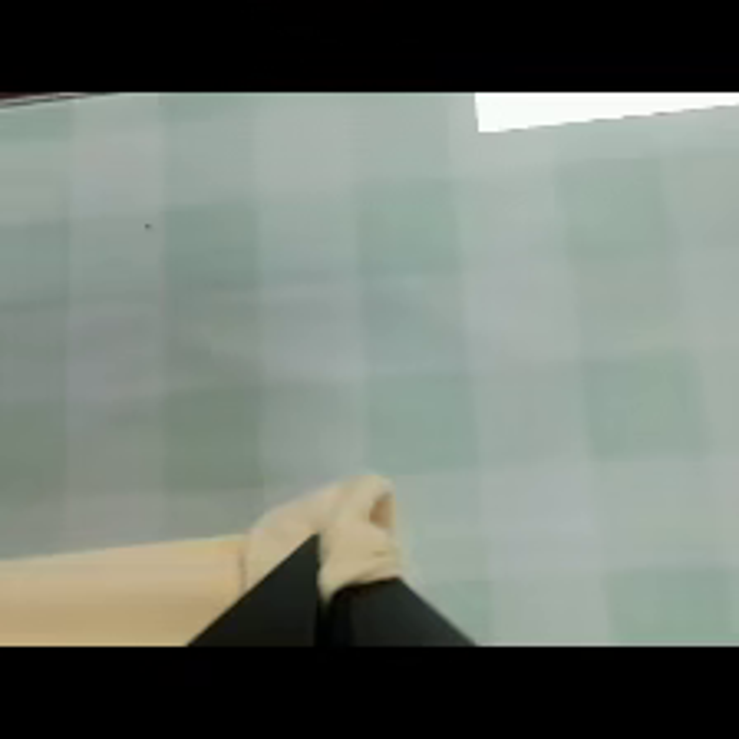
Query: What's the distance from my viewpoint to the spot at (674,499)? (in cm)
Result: ~27.2 cm.
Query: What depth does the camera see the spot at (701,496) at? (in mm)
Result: ~272 mm.
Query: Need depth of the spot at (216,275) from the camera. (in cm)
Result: ~30.6 cm.
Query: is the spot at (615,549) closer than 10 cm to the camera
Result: No.
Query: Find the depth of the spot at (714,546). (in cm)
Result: ~26.8 cm.
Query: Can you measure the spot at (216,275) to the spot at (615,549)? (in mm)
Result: ~184 mm.
